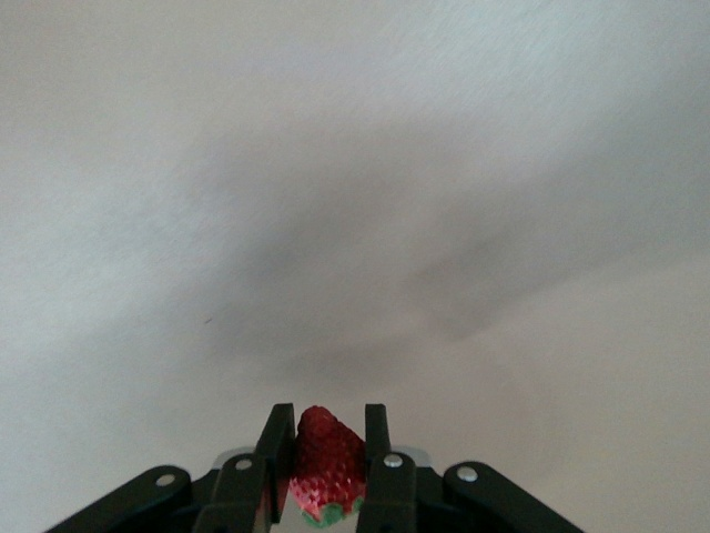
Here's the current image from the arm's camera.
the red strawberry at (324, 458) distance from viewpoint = 144 mm
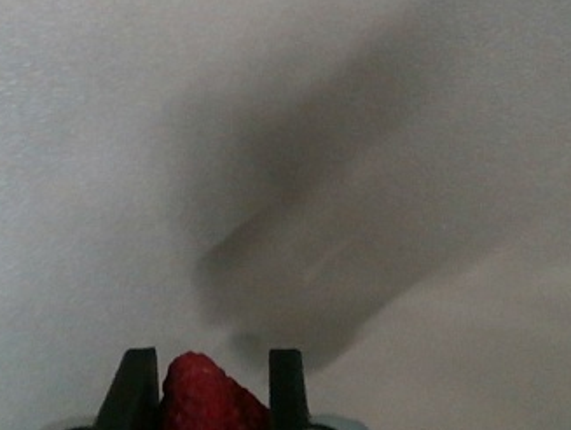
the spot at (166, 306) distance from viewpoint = 182 mm
